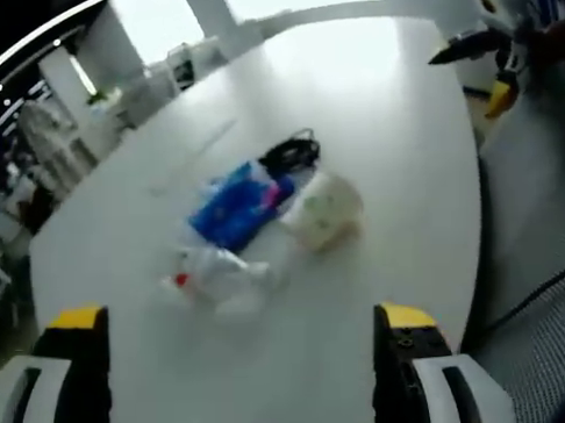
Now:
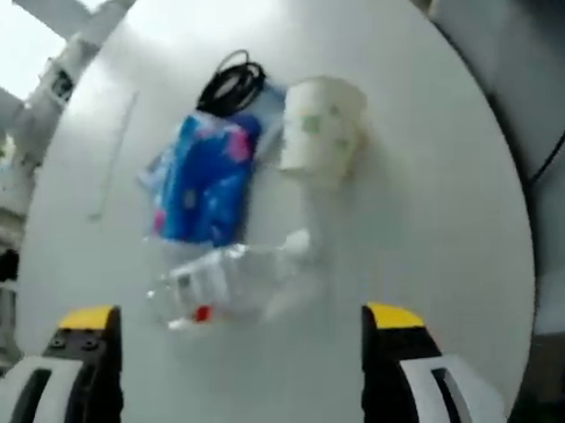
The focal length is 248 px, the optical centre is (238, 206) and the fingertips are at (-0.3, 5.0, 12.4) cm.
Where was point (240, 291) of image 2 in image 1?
[212, 278]
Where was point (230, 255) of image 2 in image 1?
[218, 253]
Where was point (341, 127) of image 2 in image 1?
[328, 212]
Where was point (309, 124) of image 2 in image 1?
[308, 201]
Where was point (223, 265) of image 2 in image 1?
[210, 257]
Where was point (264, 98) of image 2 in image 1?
[306, 172]
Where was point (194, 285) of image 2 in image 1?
[188, 260]
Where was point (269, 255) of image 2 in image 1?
[241, 267]
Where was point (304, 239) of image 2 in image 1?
[263, 268]
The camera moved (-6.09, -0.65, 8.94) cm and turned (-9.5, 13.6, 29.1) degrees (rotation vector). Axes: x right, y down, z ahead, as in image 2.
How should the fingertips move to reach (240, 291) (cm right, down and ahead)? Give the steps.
In image 1: (212, 278)
Lens distortion: small
Corrected for the turn = (212, 278) rotated by (9.5, -13.6, -29.1) degrees = (184, 257)
Shift in x = 184 - 240 = -56 px
Pixels from centre = 184 - 238 = -54 px
Depth = (focal length * move right - pixels from centre * move ahead) / shift = (248 * (-6.09) - (-54) * 8.94) / (-56) = (-1510.32 - (-482.76)) / (-56) = -1027.56 / (-56) = 18.3 cm
Right of the camera ≈ 0.2 cm
Down from the camera ≈ 6.6 cm
Offset = (right, down, depth) - fingertips = (0.2, 6.6, 18.3) - (-0.3, 5.0, 12.4) = (0.5, 1.6, 5.9) cm
Between the fingers? no
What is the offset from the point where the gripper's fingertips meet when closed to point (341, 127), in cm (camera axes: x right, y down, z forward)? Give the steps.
In image 1: (328, 212)
Lens distortion: large, but it has little effect on this depth
Corrected for the turn = (328, 212) rotated by (9.5, -13.6, -29.1) degrees = (251, 144)
Shift in x = 251 - 341 = -90 px
Pixels from centre = 251 - 238 = 13 px
Depth = (focal length * move right - pixels from centre * move ahead) / shift = (248 * (-6.09) - 13 * 8.94) / (-90) = (-1510.32 - 116.22) / (-90) = -1626.54 / (-90) = 18.1 cm
Right of the camera ≈ 8.3 cm
Down from the camera ≈ -6.4 cm
Offset = (right, down, depth) - fingertips = (8.3, -6.4, 18.1) - (-0.3, 5.0, 12.4) = (8.6, -11.4, 5.7) cm
Between the fingers? no
